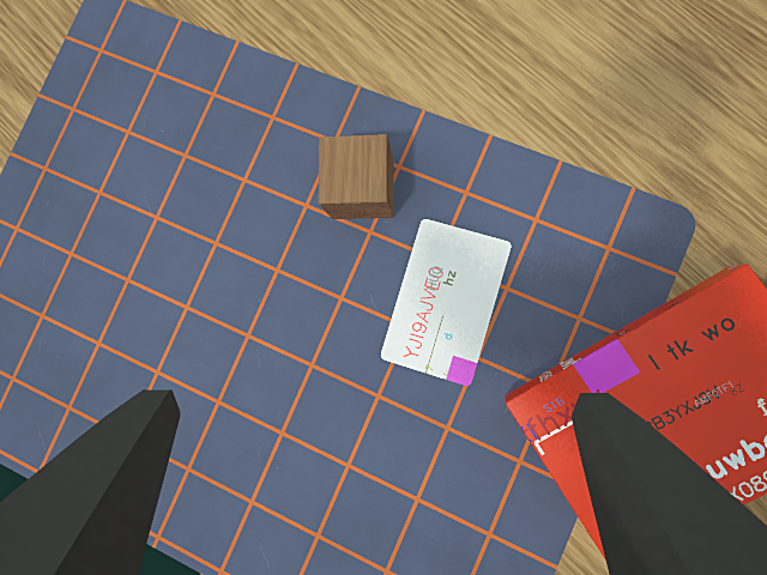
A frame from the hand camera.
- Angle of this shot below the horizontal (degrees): 82 degrees
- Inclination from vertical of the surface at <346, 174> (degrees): 90 degrees
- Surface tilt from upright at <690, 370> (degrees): 81 degrees
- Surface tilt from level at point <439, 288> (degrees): 0 degrees
